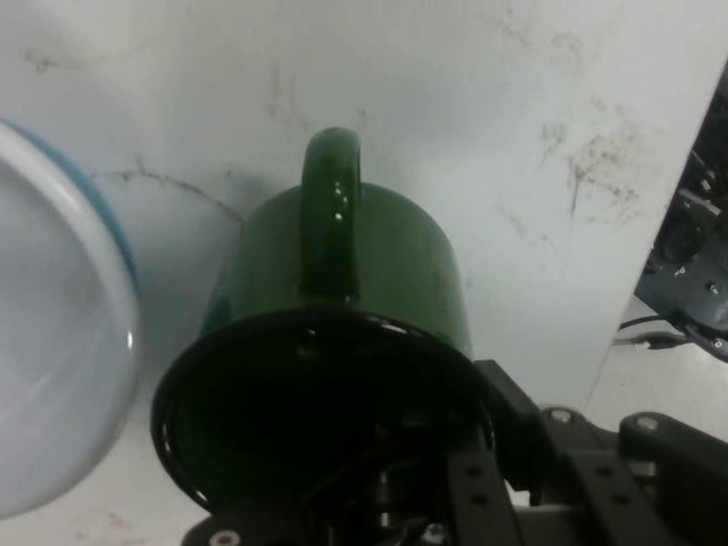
Please tell me the depth of point (468, 135) as seen from the camera. No need to be exact. Tell me briefly.

The depth at point (468, 135) is 10 inches.

Point (704, 54) is how far from the camera? No need to be exact. Tell me briefly.

The range from the camera to point (704, 54) is 10 inches.

Quick one: depth of point (223, 100)? No need to be exact. Tell me briefly.

In camera coordinates, point (223, 100) has a depth of 10 inches.

Point (44, 521) or point (320, 35), which one's closer? Answer in a sentence.

Point (320, 35) and point (44, 521) differ in depth, and the closer of them is point (320, 35).

What is the distance between the camera and point (629, 257)? No need to be exact. Tell me briefly.

The distance from the camera to point (629, 257) is 11 inches.

